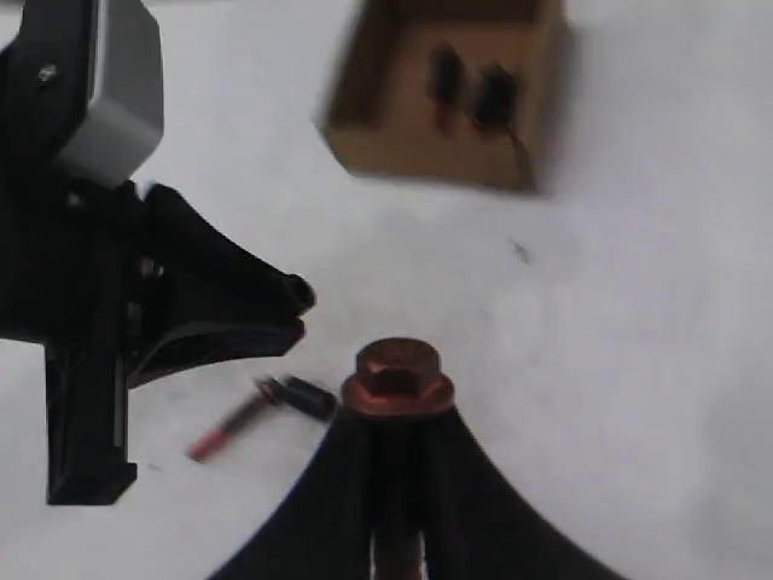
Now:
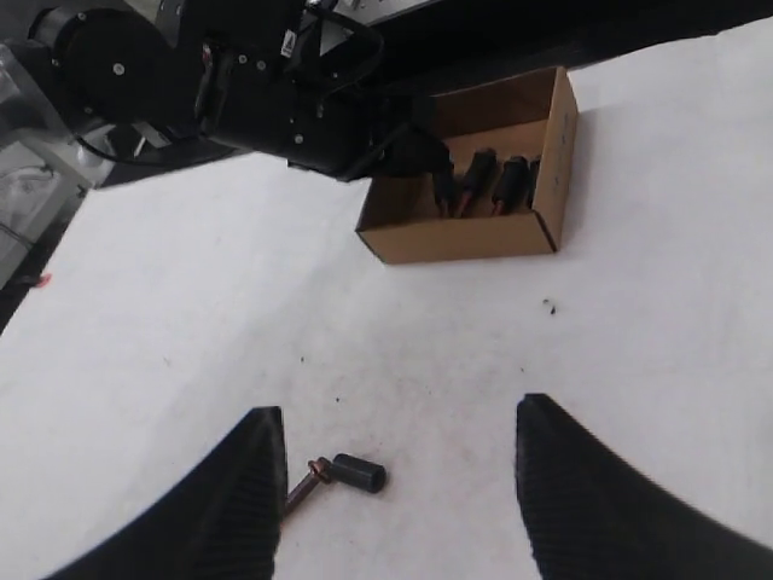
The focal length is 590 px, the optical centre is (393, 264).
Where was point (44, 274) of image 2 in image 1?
out of view
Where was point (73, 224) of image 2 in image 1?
out of view
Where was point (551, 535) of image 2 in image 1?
on the gripper
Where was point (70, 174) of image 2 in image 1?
out of view
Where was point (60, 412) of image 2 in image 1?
out of view
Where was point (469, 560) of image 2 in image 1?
hidden
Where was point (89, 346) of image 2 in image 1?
out of view
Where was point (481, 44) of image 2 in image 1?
out of view
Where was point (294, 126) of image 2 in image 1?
moved
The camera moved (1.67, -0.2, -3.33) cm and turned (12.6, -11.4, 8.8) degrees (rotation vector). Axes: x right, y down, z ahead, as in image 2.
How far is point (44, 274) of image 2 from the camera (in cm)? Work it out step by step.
In image 1: out of view, so can't triangulate
Estimated depth ≈ 78.6 cm
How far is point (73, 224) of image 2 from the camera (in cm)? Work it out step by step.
In image 1: out of view, so can't triangulate
Estimated depth ≈ 83.3 cm
